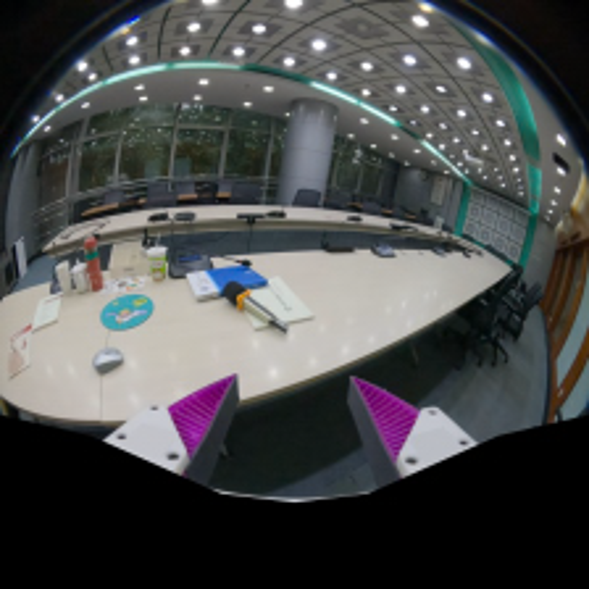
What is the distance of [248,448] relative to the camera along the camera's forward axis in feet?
3.42

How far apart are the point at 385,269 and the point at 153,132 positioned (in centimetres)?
552.5

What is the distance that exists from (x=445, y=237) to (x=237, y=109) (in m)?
5.86

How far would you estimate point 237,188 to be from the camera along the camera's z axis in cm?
339.2

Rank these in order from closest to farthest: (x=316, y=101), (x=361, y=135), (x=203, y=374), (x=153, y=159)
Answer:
(x=203, y=374) < (x=316, y=101) < (x=153, y=159) < (x=361, y=135)

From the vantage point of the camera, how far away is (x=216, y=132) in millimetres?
4331

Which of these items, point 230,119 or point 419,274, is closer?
point 419,274

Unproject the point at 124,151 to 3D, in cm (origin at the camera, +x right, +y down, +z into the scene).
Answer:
(-381.0, -319.5, 320.3)

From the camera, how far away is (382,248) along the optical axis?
1.67m

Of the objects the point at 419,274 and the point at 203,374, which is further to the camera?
the point at 419,274

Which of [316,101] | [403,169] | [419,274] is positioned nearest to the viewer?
[419,274]

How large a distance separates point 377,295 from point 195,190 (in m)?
5.14

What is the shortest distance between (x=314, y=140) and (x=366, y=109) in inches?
58.64

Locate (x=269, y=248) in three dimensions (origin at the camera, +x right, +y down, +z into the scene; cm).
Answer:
(-39.5, -70.6, 353.2)

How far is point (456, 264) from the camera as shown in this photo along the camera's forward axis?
6.806 ft

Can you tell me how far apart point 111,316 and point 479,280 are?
2.75 metres

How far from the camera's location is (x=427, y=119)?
10.271ft

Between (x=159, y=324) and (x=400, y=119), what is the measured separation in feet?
19.21

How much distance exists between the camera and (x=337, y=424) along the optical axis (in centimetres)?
125.9

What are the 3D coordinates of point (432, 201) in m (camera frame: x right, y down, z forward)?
(5.815, -3.914, 7.865)

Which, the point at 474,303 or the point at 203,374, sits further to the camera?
the point at 474,303

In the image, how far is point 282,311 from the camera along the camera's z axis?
30.75 inches

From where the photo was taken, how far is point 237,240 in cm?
321.0
